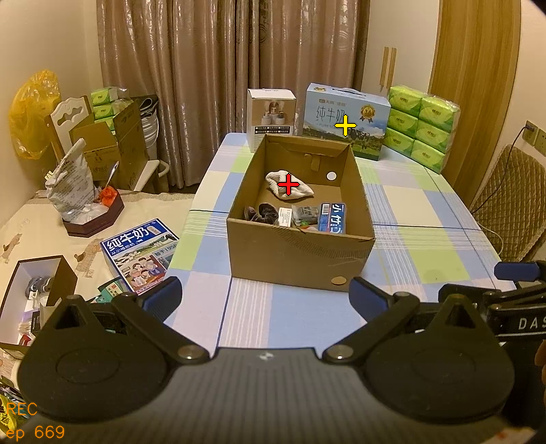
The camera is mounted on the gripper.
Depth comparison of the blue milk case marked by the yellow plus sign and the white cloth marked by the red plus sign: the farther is the blue milk case.
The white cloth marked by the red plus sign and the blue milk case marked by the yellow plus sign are 343 mm apart.
